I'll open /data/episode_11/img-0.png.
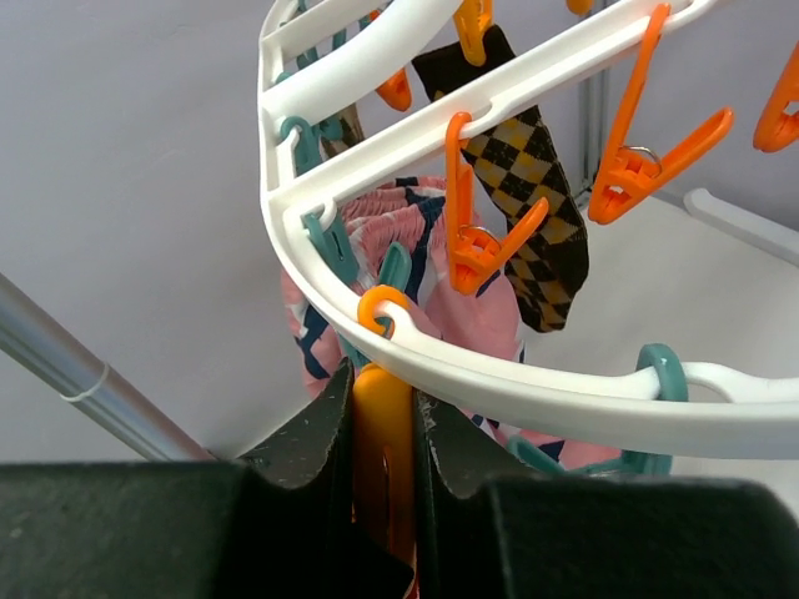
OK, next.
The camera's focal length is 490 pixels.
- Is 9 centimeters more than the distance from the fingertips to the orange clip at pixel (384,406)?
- yes
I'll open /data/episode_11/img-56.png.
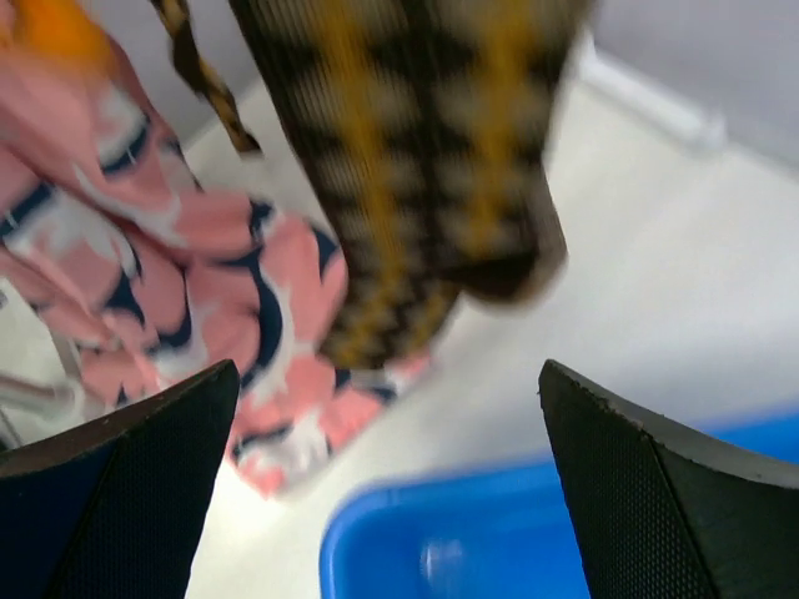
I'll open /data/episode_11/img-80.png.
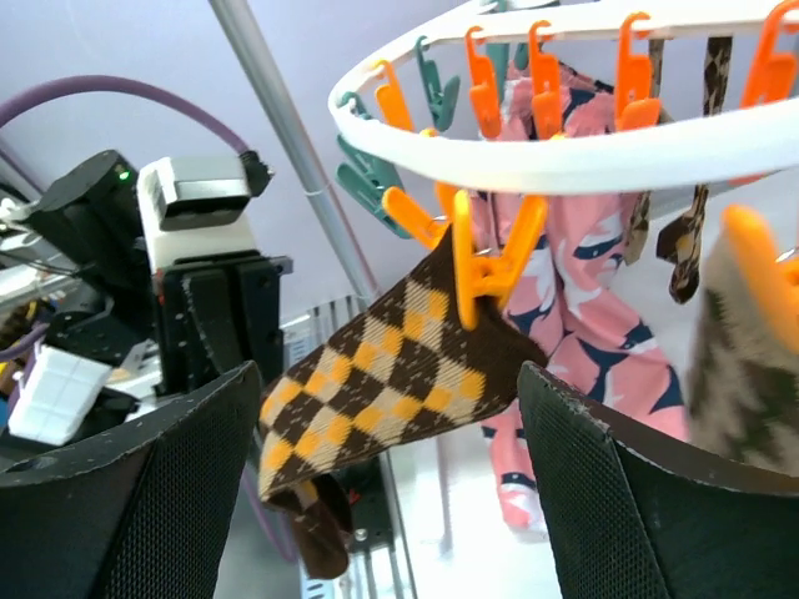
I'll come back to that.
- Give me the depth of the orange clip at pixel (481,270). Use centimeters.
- 16.9 centimeters
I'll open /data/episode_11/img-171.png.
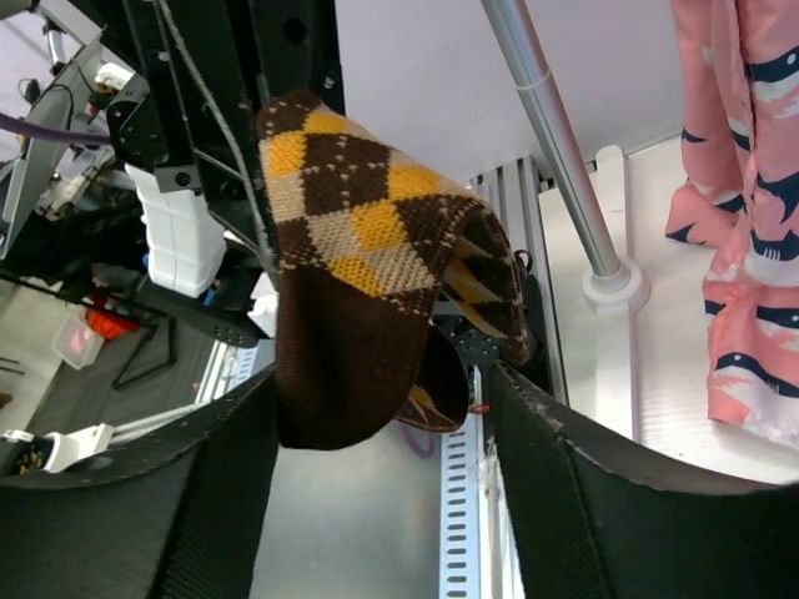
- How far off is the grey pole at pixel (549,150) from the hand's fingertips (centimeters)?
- 25.5 centimeters
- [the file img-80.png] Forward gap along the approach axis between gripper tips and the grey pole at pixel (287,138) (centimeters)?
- 22.5 centimeters
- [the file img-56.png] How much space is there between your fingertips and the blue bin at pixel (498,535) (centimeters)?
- 30.0 centimeters
